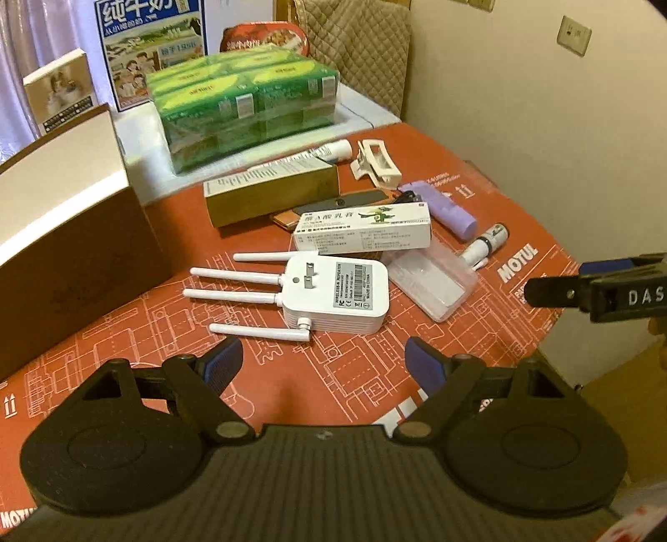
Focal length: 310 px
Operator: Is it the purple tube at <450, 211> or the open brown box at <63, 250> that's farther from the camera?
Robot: The purple tube sits farther back.
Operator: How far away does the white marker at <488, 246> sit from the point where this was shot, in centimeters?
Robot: 30.7 centimeters, roughly.
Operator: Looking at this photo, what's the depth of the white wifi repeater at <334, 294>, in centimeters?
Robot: Close to 24.9 centimeters.
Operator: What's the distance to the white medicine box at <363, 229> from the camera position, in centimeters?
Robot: 27.3 centimeters or so.
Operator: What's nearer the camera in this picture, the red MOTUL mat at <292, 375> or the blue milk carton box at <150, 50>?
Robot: The red MOTUL mat is nearer.
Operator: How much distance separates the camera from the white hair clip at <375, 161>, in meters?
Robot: The camera is 0.379 meters from the white hair clip at <375, 161>.
